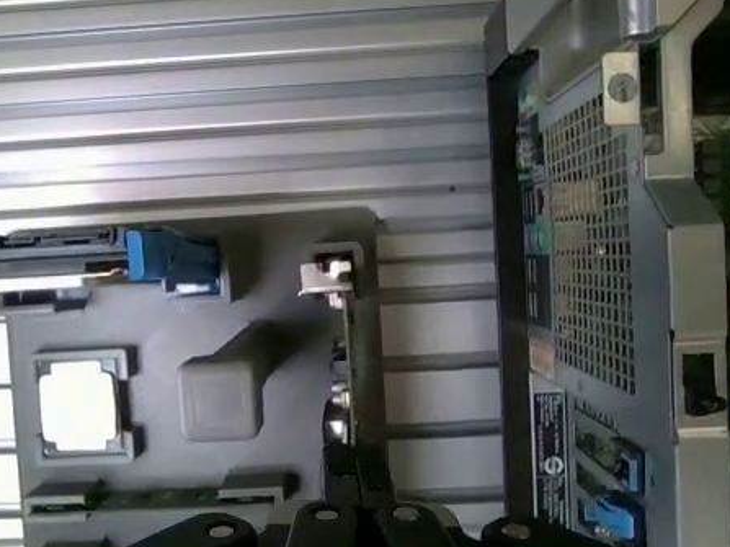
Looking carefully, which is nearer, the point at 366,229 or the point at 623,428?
the point at 623,428

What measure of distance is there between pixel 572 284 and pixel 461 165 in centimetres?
11.2

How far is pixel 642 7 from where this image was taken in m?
0.212

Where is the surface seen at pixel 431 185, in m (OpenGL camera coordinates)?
(0.037, 0.050, -0.373)

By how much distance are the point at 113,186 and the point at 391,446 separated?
0.222 metres

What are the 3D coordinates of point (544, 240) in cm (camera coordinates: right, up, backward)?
(8.7, 1.6, -32.5)

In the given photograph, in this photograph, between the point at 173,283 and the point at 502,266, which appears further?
the point at 502,266

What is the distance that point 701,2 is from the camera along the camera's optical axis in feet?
0.721

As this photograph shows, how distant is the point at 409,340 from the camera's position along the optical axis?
1.227ft

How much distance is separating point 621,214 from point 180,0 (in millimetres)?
271

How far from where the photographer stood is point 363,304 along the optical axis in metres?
0.364

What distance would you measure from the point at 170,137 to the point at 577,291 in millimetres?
235

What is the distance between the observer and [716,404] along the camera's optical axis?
20.8 centimetres

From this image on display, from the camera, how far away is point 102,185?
0.364 m

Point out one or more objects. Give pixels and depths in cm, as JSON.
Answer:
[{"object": "ram", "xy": [160, 498], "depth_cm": 34.8}, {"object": "processor", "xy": [80, 407], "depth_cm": 34.3}]

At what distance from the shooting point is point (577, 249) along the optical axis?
28.2 centimetres

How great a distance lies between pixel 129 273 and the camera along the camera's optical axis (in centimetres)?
20.2

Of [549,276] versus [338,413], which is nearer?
[338,413]
